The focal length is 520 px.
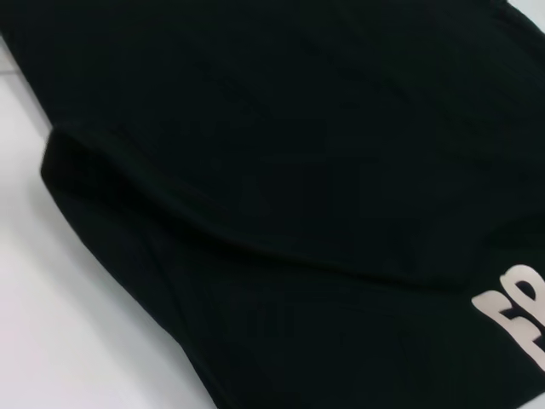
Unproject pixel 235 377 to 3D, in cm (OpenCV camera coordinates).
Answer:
(-1.3, 7.2, 22.1)

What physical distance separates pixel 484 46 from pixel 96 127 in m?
0.36

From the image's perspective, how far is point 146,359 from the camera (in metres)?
0.21

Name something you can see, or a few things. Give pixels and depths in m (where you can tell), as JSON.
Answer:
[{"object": "lettering", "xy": [516, 319]}, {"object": "shirt", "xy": [297, 169], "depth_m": 0.307}]

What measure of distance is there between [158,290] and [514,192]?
0.26 meters

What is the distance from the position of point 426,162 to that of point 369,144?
0.136 ft

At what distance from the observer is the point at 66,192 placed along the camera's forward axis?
0.782 ft

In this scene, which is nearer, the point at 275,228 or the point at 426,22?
the point at 275,228

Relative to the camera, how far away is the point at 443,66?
16.87 inches

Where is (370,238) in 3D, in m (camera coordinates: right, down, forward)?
(0.060, 0.018, 0.297)

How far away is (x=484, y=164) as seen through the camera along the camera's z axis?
368 mm

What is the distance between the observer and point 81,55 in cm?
30.4

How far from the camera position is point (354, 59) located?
1.284ft

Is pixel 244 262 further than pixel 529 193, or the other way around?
pixel 529 193

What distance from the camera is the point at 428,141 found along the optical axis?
1.189 ft

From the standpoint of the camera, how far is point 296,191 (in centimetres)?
29.8

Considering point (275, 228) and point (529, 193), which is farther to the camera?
point (529, 193)

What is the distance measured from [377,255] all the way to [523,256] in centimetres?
10.2
